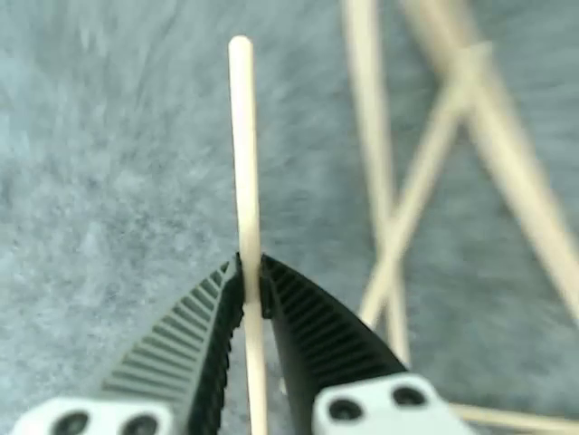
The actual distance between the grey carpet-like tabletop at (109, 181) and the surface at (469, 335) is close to 6.2 inches.
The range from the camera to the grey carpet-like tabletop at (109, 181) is 5.8 inches.
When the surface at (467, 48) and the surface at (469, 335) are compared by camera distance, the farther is the surface at (469, 335).
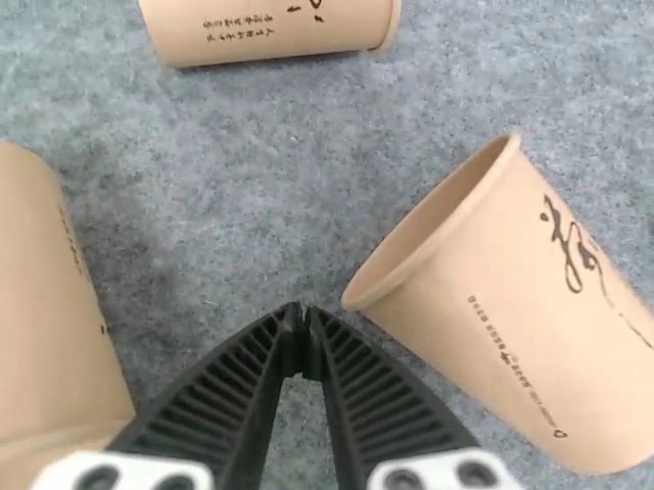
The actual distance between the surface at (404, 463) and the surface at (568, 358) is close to 2.5 inches.
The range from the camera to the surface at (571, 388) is 4.7 inches.
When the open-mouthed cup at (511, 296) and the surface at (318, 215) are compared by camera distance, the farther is the surface at (318, 215).
